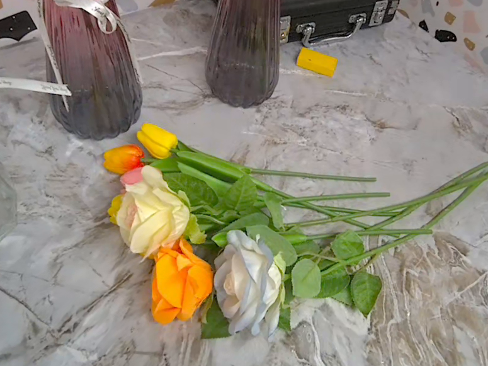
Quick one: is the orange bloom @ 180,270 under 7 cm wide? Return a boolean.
True

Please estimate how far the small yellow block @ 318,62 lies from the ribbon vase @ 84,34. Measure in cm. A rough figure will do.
35

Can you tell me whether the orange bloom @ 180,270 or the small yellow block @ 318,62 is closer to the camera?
orange bloom

